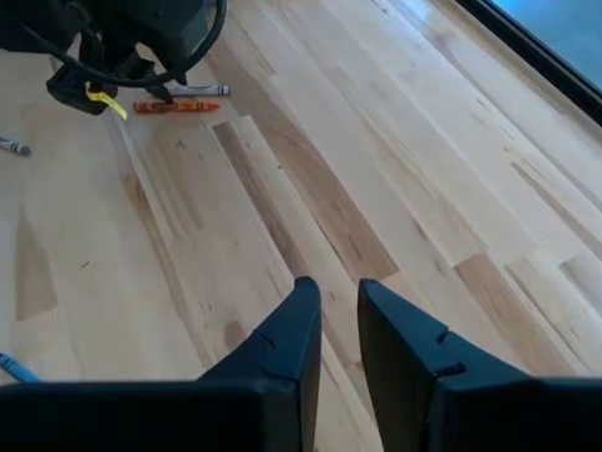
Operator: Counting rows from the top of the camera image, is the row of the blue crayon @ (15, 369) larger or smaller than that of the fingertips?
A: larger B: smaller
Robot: A
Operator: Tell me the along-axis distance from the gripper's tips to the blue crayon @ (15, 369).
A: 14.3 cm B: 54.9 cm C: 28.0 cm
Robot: A
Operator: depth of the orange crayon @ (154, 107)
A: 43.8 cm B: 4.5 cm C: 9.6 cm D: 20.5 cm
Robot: A
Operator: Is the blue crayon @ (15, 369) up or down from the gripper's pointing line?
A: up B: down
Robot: B
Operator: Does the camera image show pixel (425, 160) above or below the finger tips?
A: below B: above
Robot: B
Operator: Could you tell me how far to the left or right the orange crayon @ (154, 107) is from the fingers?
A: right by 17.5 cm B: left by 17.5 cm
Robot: B
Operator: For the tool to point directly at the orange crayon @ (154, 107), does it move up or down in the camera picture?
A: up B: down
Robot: A
